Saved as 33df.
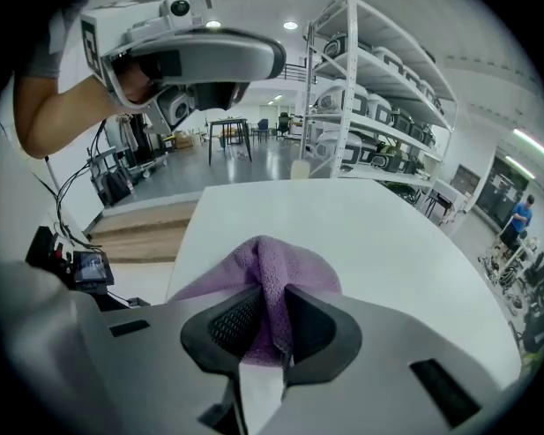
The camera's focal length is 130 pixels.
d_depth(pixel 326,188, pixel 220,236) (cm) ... 13.8
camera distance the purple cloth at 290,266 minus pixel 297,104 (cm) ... -446.7
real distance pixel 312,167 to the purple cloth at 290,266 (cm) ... 112.9
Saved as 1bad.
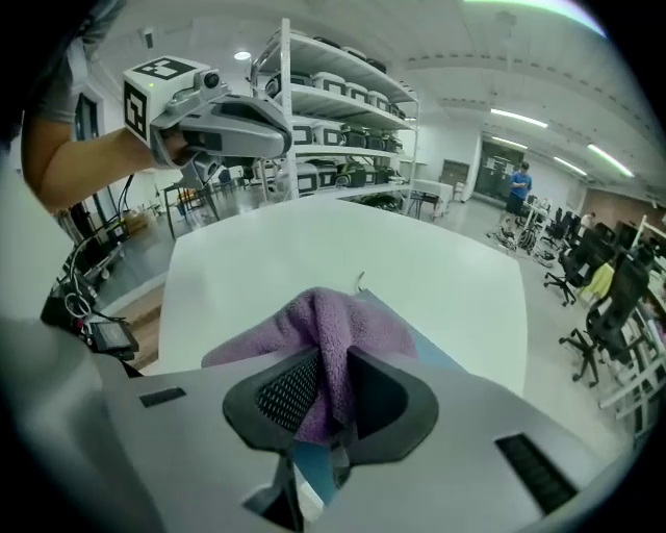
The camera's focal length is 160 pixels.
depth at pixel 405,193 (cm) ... 224.6
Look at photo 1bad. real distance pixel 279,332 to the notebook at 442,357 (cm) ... 15.2
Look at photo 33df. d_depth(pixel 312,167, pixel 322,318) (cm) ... 101.5
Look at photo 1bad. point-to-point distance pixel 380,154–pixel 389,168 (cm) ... 75.2
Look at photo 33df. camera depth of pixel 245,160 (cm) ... 227.0
